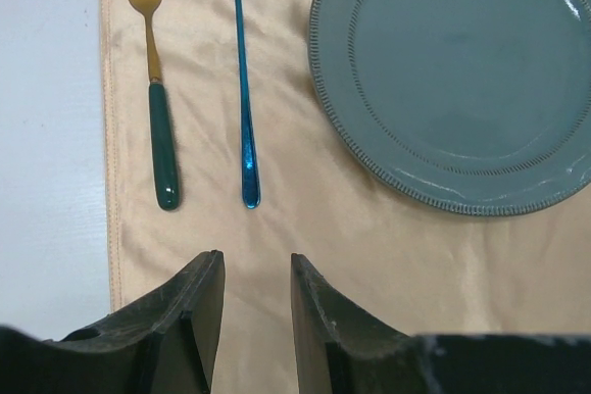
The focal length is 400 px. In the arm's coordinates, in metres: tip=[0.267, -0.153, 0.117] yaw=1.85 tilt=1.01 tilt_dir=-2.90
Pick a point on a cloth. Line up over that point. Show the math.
Cloth: at (429, 269)
Where the gripper would land: (255, 259)
Offset right in the picture ~ 0.110 m
Offset up in the picture ~ -0.007 m
Picture right, in the arm's axes = (cos(yaw), sin(yaw)) = (cos(1.85), sin(1.85)) = (-0.276, 0.961)
Picture up, in the arm's axes = (-sin(yaw), cos(yaw)) = (-0.961, -0.276)
Move = offset right * picture right + offset up * picture up = 0.110 * (-0.276, 0.961) + (-0.007) * (-0.961, -0.276) = (-0.024, 0.108) m
Target = tip + move = (0.267, -0.153) + (-0.024, 0.108) = (0.243, -0.045) m
Distance to move = sqrt((-0.024)**2 + 0.108**2) = 0.111 m
Lined up before the move (within 0.02 m)? 0.111 >= 0.02, so no
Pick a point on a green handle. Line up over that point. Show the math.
Green handle: at (165, 170)
Where the gripper would land: (255, 259)
Offset right in the picture ~ -0.056 m
Offset up in the picture ~ 0.054 m
Picture right, in the arm's axes = (cos(yaw), sin(yaw)) = (cos(1.85), sin(1.85)) = (-0.276, 0.961)
Picture up, in the arm's axes = (-sin(yaw), cos(yaw)) = (-0.961, -0.276)
Move = offset right * picture right + offset up * picture up = -0.056 * (-0.276, 0.961) + 0.054 * (-0.961, -0.276) = (-0.036, -0.069) m
Target = tip + move = (0.267, -0.153) + (-0.036, -0.069) = (0.231, -0.222) m
Distance to move = sqrt((-0.036)**2 + (-0.069)**2) = 0.078 m
Lined up before the move (within 0.02 m)? 0.078 >= 0.02, so no
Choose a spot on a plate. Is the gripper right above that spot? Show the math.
Plate: at (451, 70)
Where the gripper would land: (255, 259)
Offset right in the picture ~ 0.128 m
Offset up in the picture ~ 0.124 m
Picture right, in the arm's axes = (cos(yaw), sin(yaw)) = (cos(1.85), sin(1.85)) = (-0.276, 0.961)
Picture up, in the arm's axes = (-sin(yaw), cos(yaw)) = (-0.961, -0.276)
Move = offset right * picture right + offset up * picture up = 0.128 * (-0.276, 0.961) + 0.124 * (-0.961, -0.276) = (-0.154, 0.089) m
Target = tip + move = (0.267, -0.153) + (-0.154, 0.089) = (0.113, -0.064) m
Distance to move = sqrt((-0.154)**2 + 0.089**2) = 0.178 m
Lined up (within 0.02 m)? 0.178 >= 0.02, so no
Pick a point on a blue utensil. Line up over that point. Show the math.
Blue utensil: at (249, 180)
Where the gripper would land: (255, 259)
Offset right in the picture ~ -0.004 m
Offset up in the picture ~ 0.050 m
Picture right, in the arm's axes = (cos(yaw), sin(yaw)) = (cos(1.85), sin(1.85)) = (-0.276, 0.961)
Picture up, in the arm's axes = (-sin(yaw), cos(yaw)) = (-0.961, -0.276)
Move = offset right * picture right + offset up * picture up = -0.004 * (-0.276, 0.961) + 0.050 * (-0.961, -0.276) = (-0.047, -0.018) m
Target = tip + move = (0.267, -0.153) + (-0.047, -0.018) = (0.220, -0.171) m
Distance to move = sqrt((-0.047)**2 + (-0.018)**2) = 0.050 m
Lined up before the move (within 0.02 m)? 0.050 >= 0.02, so no
